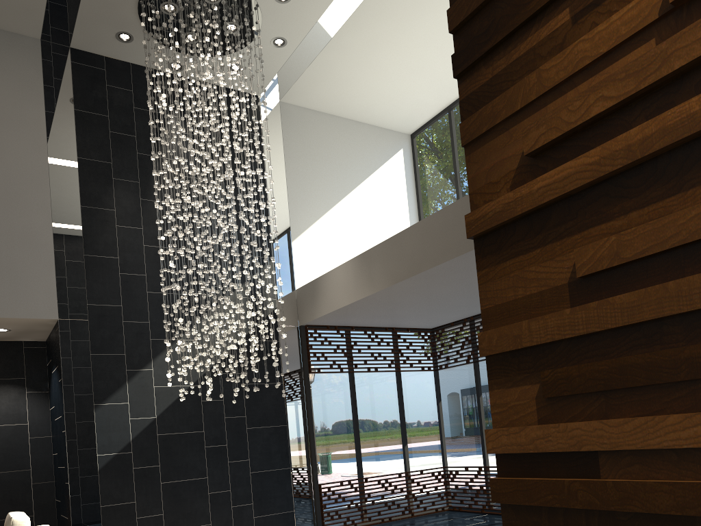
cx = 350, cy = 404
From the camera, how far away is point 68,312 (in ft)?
21.1

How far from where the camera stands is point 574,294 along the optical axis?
98 cm

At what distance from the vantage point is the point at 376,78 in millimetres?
7809

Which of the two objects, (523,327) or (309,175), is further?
(309,175)

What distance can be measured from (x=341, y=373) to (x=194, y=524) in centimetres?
285

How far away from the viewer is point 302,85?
7.81m

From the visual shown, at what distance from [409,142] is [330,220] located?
2.16m

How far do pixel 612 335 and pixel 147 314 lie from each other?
21.8 ft

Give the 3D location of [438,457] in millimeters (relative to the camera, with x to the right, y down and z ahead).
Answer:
(1351, 813, 9067)

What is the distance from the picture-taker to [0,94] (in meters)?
6.27

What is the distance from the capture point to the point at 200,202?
6315 mm

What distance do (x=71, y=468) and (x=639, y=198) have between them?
649 centimetres

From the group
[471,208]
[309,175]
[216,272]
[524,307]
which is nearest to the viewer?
[524,307]

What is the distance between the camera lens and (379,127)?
9044mm

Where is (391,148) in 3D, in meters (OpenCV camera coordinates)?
(0.63, -3.96, 9.14)

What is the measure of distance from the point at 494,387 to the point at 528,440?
139mm

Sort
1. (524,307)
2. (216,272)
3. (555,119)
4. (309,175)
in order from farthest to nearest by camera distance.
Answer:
1. (309,175)
2. (216,272)
3. (524,307)
4. (555,119)

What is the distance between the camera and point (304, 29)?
6.76m

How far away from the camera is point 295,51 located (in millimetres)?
7125

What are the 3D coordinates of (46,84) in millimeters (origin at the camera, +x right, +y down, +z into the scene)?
(-3357, -3540, 6526)

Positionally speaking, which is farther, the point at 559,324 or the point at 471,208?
the point at 471,208

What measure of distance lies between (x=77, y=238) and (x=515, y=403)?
6.66m
